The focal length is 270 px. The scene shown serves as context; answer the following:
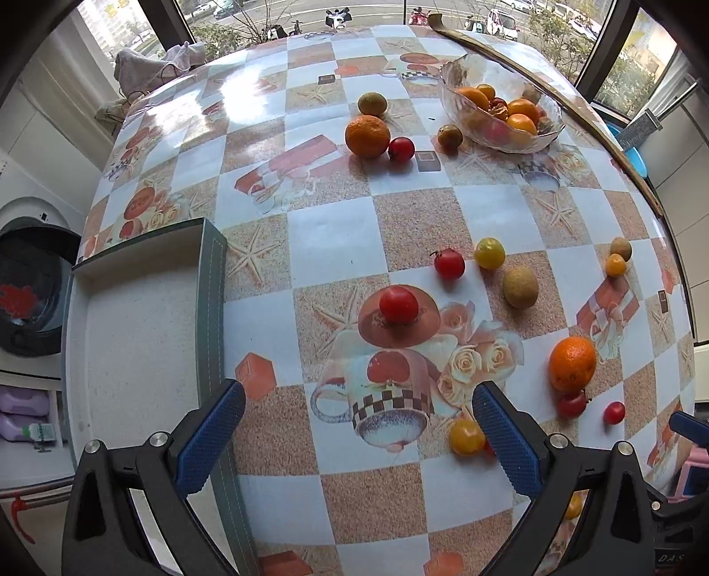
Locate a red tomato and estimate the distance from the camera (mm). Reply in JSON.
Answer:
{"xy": [399, 304], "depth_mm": 162}

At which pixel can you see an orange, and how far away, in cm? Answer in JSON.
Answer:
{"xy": [572, 363], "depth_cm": 13.7}

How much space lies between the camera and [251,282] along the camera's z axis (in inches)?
7.01

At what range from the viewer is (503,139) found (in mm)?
175

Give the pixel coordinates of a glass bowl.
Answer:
(503, 109)

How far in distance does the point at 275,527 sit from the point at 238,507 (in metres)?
0.03

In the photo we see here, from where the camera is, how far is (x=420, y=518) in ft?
0.46

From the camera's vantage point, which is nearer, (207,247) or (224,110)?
(207,247)

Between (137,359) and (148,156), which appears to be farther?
(148,156)

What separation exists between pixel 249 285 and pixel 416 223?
4.98 inches

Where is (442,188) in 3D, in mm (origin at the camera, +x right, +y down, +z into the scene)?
(68, -92, 198)

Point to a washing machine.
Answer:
(30, 284)

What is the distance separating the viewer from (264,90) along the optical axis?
0.23 m

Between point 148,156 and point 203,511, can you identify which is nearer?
point 203,511

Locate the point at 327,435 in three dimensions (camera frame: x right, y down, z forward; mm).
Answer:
(-19, 83, 157)

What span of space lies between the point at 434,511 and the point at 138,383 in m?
0.24

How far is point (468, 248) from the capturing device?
186mm

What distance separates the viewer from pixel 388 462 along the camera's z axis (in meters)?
0.15

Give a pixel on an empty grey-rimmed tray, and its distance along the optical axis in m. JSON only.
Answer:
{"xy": [212, 284], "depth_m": 0.162}

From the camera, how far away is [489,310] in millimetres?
176

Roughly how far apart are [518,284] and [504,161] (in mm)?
138

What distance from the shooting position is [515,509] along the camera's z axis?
5.50 inches
